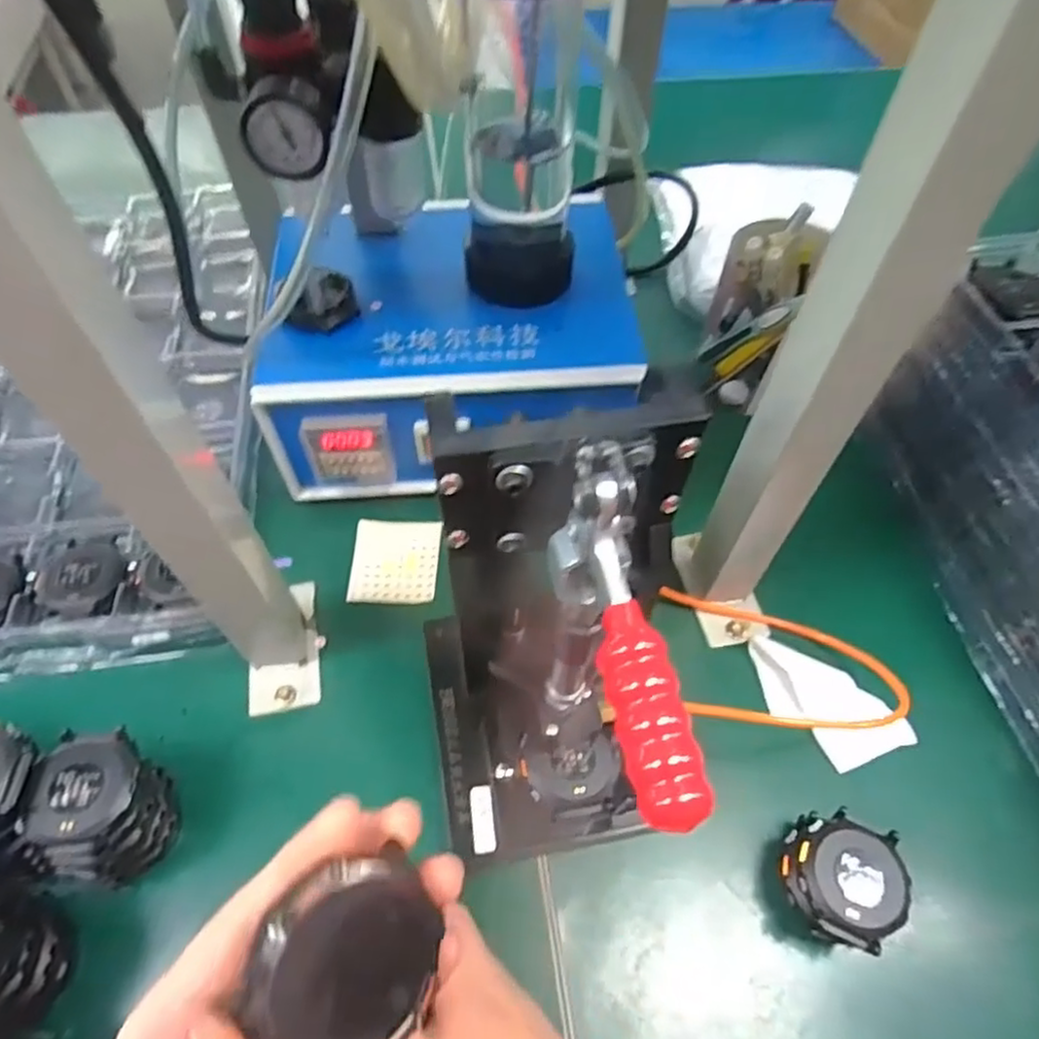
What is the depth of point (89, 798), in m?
0.309
